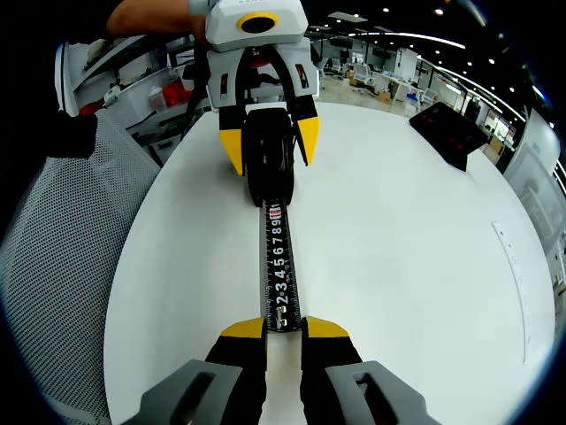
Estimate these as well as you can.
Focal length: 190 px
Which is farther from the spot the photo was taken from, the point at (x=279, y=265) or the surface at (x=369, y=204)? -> The surface at (x=369, y=204).
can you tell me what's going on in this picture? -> two grippers with yellow and black fingers are holding a black measuring tape stretched over a white table, with an office-like room in the background.
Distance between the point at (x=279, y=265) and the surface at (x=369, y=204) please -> 4.9 inches.
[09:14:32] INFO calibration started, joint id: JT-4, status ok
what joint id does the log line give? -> JT-4
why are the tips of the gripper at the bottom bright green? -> they're not green, the gripper tips at the bottom have yellow on them.
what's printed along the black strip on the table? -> white numbers and ruler markings
